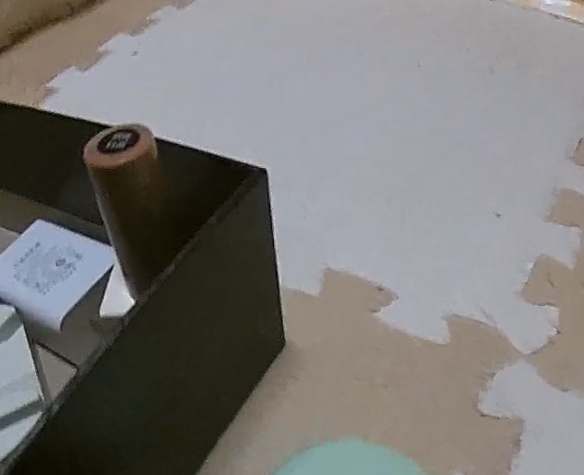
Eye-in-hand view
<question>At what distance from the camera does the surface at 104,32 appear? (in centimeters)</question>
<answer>39.8 cm, roughly.</answer>
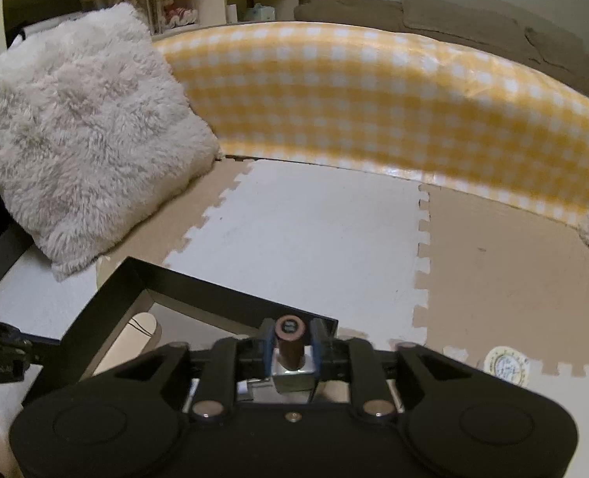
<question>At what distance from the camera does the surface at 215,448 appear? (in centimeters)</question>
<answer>4.2 cm, roughly.</answer>
